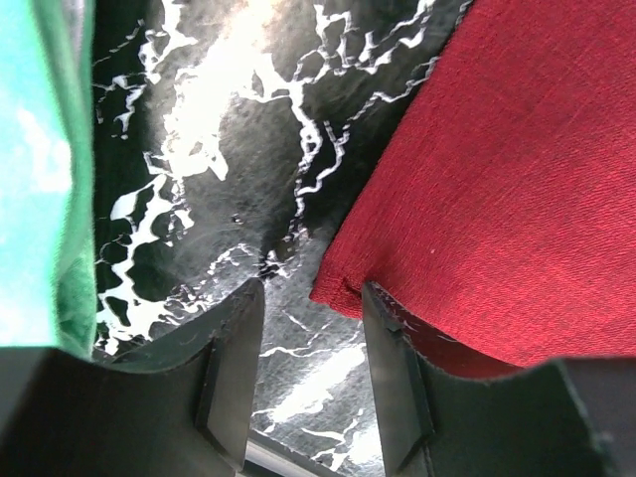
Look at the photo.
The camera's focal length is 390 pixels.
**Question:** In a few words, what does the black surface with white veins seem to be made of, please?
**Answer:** Marble or marble-look material

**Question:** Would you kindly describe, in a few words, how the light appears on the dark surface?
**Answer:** Bright, with glossy reflections

**Question:** Depth of the green sheet seen at (40,169) from the viewer? Reply in plain English.
**Answer:** 105 mm.

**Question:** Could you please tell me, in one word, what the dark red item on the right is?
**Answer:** Cloth

**Question:** closest to cam between the surface at (147,77) and the surface at (164,226)? Reply in plain English.
**Answer:** The surface at (147,77) sits closer.

**Question:** In three-dimensional space, how far apart are the green sheet seen at (40,169) and the surface at (224,266)? Reply in plain English.
**Answer:** approx 69 mm

